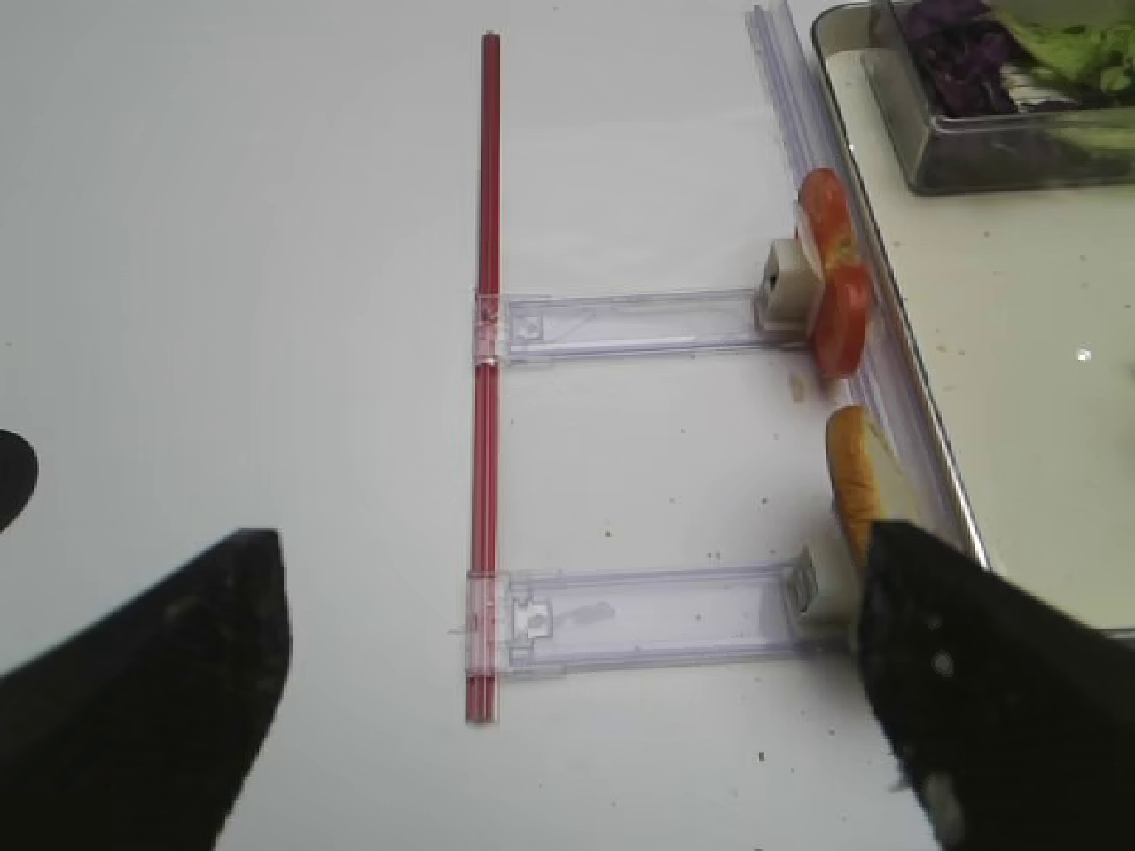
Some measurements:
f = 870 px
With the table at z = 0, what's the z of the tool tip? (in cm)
The fingertips are 21.2 centimeters off the table.
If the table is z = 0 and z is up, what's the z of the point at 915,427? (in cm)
Measured up from the table, the point at 915,427 is at 0.0 centimeters.
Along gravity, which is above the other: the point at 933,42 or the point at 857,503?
The one that's higher is the point at 857,503.
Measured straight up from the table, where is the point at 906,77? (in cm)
Relative to the table, the height of the point at 906,77 is 2.9 centimeters.
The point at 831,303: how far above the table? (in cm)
Measured up from the table, the point at 831,303 is at 4.8 centimeters.
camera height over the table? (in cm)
The camera is 32.9 centimeters above the table.
